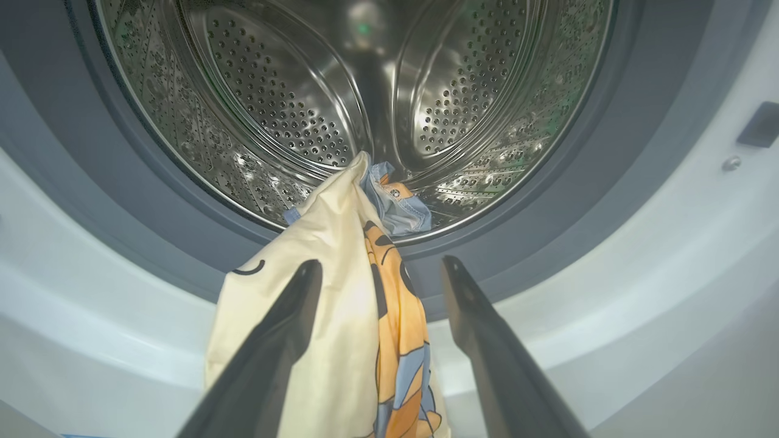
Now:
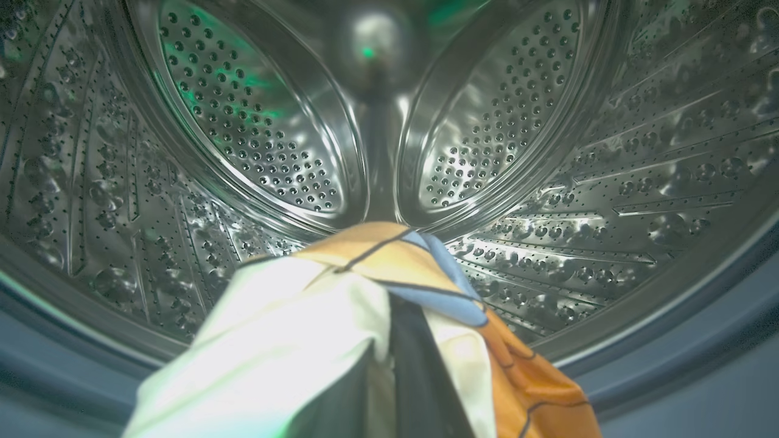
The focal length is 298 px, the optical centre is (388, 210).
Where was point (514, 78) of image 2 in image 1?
[479, 36]
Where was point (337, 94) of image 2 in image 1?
[342, 68]
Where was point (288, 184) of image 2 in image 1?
[311, 145]
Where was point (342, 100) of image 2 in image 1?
[346, 72]
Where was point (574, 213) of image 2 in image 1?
[531, 137]
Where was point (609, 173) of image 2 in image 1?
[554, 101]
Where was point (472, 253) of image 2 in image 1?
[459, 184]
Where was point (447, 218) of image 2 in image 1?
[440, 161]
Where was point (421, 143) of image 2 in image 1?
[409, 99]
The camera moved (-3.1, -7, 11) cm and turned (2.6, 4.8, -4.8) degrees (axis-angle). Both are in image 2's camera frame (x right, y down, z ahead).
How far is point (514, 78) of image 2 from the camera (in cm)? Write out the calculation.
In image 1: (479, 36)
Lens distortion: small
With the camera's turn undone = (479, 36) rotated by (-2.6, -4.8, 4.8) degrees = (463, 64)
Disparity in x = 463 - 514 = -51 px
Pixels from centre = 463 - 388 = 75 px
Depth = (focal length * move right - pixels from centre * move ahead) / disparity = (298 * (-3.1) - 75 * 11) / (-51) = (-923.8 - 825) / (-51) = -1748.8 / (-51) = 34.3 cm
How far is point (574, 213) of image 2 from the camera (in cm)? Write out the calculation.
In image 1: (531, 137)
Lens distortion: small
With the camera's turn undone = (531, 137) rotated by (-2.6, -4.8, 4.8) degrees = (505, 164)
Disparity in x = 505 - 574 = -69 px
Pixels from centre = 505 - 388 = 117 px
Depth = (focal length * move right - pixels from centre * move ahead) / disparity = (298 * (-3.1) - 117 * 11) / (-69) = (-923.8 - 1287) / (-69) = -2210.8 / (-69) = 32.0 cm
